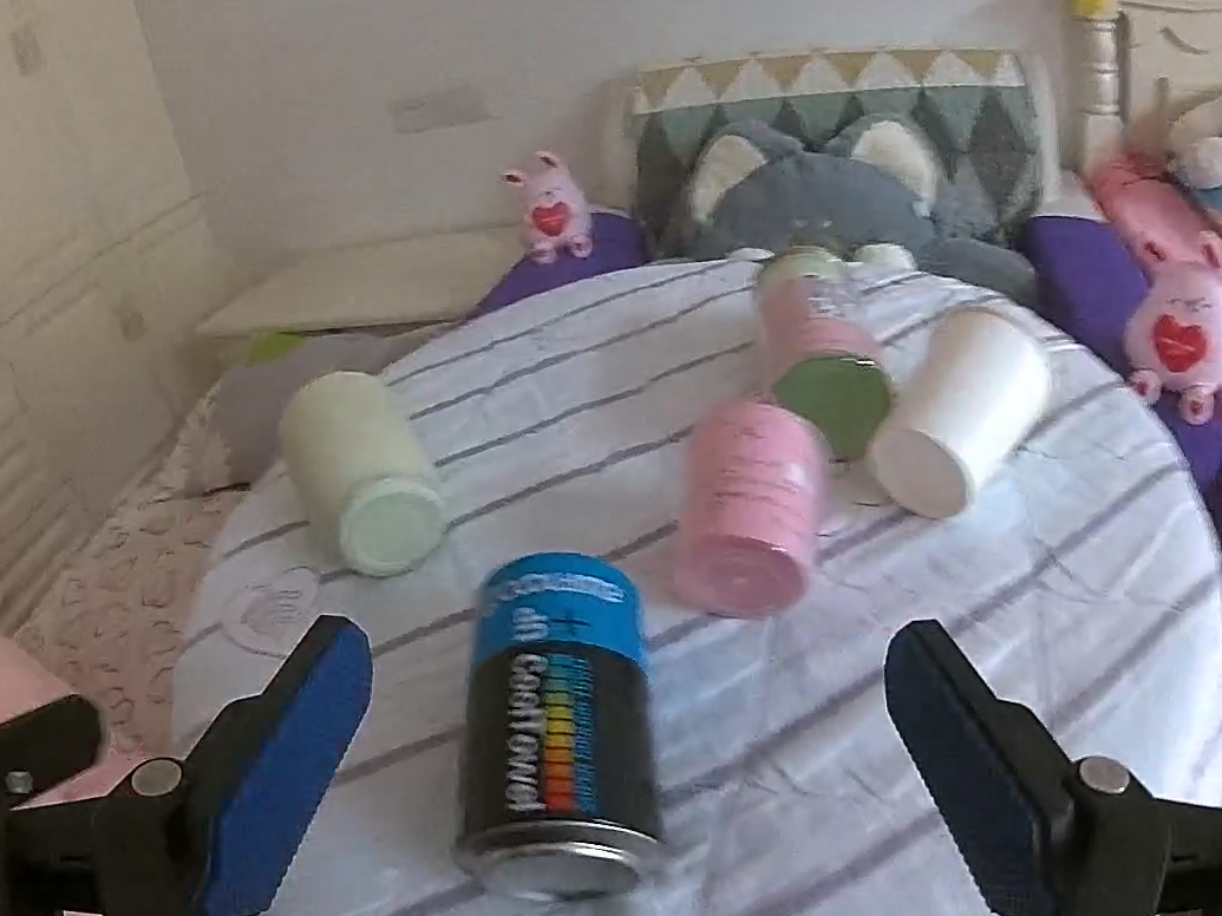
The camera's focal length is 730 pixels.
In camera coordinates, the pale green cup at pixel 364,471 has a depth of 33.5 cm.
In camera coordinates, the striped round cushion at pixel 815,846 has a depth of 20.2 cm.
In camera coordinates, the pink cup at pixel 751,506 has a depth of 27.2 cm.
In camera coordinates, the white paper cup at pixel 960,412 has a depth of 29.1 cm.
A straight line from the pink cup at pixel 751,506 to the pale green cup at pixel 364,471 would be 18.4 cm long.
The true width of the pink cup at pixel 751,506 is 5.5 cm.
